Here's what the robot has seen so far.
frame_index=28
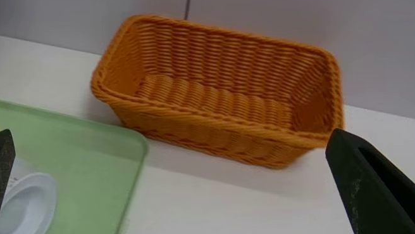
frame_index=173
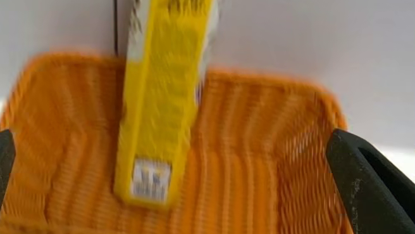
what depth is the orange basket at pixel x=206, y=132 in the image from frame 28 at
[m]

0.497 m

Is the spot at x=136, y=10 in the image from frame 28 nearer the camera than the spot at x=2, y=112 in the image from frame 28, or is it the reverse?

The spot at x=2, y=112 in the image from frame 28

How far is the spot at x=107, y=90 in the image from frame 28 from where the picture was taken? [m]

0.465 m

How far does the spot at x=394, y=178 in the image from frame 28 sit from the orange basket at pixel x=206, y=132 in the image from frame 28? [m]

0.398 m

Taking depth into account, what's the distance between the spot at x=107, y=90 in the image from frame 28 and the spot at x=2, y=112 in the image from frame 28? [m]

0.174 m

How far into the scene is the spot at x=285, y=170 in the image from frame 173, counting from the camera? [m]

0.425 m

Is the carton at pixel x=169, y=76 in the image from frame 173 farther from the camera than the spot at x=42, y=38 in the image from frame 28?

No

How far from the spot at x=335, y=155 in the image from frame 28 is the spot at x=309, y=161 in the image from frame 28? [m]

0.447 m

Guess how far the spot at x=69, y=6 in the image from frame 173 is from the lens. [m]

0.373 m

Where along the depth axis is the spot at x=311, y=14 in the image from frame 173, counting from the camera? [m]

0.385 m

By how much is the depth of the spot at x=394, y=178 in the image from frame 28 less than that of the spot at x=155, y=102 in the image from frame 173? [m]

0.210 m

